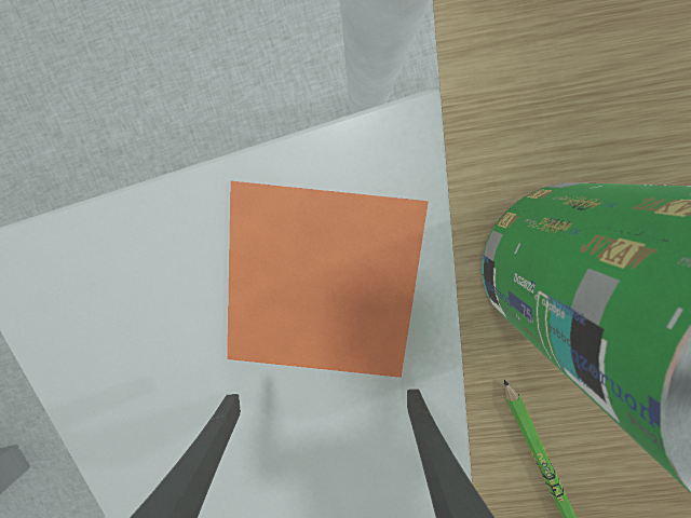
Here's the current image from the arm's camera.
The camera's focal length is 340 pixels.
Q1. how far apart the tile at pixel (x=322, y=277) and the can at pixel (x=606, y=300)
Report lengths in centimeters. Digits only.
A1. 11.6

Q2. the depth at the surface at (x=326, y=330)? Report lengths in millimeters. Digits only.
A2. 179

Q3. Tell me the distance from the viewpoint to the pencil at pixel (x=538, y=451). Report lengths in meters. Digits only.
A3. 0.187

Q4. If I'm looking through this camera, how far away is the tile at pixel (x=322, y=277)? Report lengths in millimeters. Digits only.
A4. 172

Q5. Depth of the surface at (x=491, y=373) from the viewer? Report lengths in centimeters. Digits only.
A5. 18.5

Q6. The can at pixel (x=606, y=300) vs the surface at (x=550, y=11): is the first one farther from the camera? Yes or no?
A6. No

